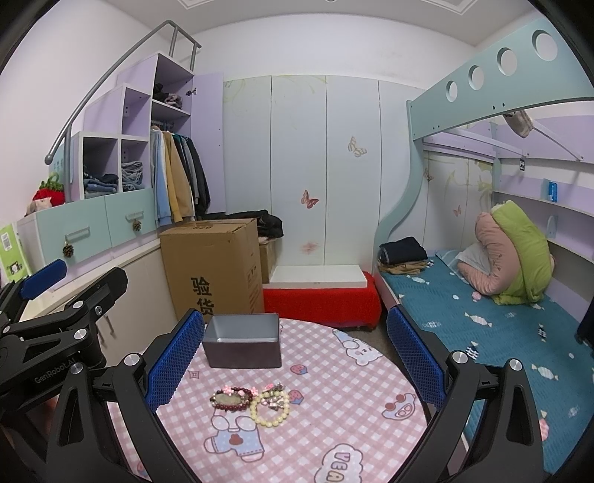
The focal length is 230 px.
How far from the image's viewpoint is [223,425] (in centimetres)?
26.0

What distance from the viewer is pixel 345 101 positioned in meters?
1.402

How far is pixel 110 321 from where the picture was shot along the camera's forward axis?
2.233 feet

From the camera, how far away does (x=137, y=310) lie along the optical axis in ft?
2.832

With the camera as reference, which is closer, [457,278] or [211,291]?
[211,291]

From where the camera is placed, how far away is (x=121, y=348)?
27.93 inches

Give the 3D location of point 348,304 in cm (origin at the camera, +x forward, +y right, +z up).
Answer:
(144.0, 36.5, -37.3)

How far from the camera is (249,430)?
0.256 m

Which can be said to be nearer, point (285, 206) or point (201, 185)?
point (201, 185)

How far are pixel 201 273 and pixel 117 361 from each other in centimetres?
60.0

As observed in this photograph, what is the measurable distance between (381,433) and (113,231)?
1.174 meters

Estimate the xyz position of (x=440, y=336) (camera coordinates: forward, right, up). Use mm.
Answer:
(791, 637, -384)

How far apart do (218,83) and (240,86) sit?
18.1 centimetres

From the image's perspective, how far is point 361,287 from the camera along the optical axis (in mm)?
1444

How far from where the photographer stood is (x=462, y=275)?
1.290 m

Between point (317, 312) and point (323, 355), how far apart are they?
1.071 m

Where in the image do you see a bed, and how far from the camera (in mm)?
(482, 316), 845 mm

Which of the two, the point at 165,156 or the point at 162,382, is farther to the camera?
the point at 165,156
